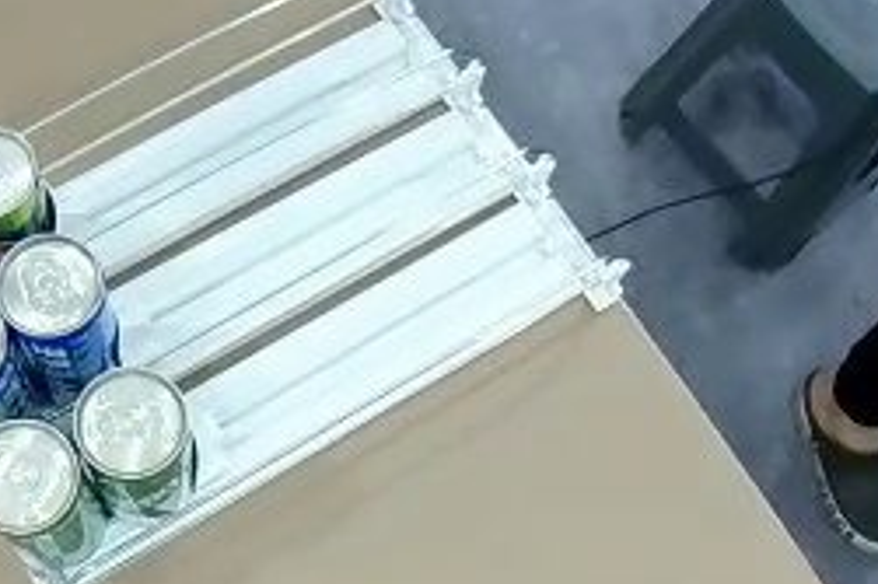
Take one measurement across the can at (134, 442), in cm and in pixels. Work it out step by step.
Physical size ≈ 5.2 cm
Endpoints: (78, 442), (194, 442)
Size in pixels = 194 − 78 = 116 px
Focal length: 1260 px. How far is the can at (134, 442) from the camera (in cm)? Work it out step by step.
Distance from the camera = focal length × physical size / size in pixels = 1260 × 5.2 / 116 = 56.5 cm
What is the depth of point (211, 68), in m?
0.783
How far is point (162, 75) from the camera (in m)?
0.779
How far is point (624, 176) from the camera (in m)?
1.779
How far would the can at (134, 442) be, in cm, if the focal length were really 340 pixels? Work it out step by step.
Distance from the camera = focal length × physical size / size in pixels = 340 × 5.2 / 116 = 15.2 cm
